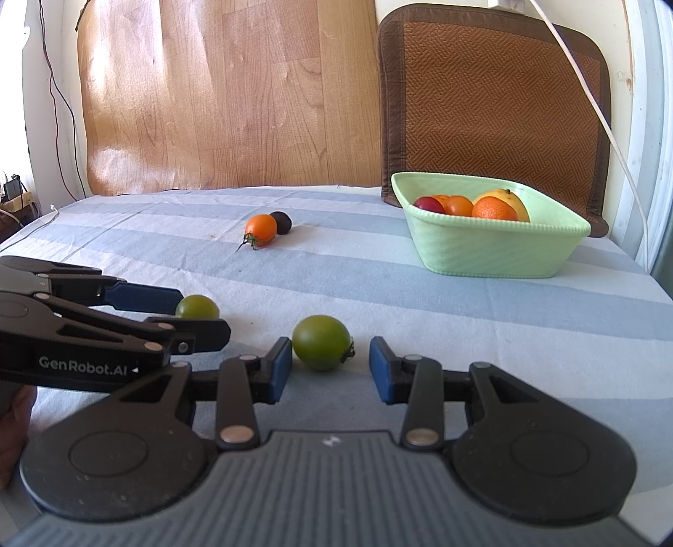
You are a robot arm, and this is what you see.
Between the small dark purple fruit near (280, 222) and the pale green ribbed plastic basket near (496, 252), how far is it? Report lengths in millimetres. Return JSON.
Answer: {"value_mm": 205}
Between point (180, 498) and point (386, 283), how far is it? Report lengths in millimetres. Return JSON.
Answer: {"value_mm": 210}
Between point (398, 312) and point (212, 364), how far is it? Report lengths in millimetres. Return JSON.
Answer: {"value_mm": 120}
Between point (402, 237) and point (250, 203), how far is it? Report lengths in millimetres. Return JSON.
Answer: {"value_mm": 247}
